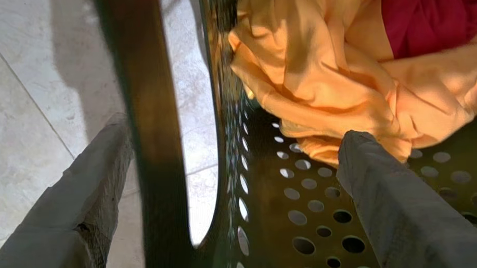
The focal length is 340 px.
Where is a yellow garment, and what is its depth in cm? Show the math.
Position in the image: (323, 75)
Edge pixels: (324, 161), (380, 2)
Apparent size = sqrt((380 - 324)**2 + (161 - 2)**2) = 169 px
Real size ~ 14.1 cm
Depth = focal length * real size / apparent size = 340 * 14.1 / 169 = 28.4 cm
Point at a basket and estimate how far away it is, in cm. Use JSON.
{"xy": [284, 253], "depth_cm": 19.4}
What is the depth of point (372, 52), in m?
0.274
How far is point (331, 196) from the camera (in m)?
0.223
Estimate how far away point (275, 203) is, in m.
0.224
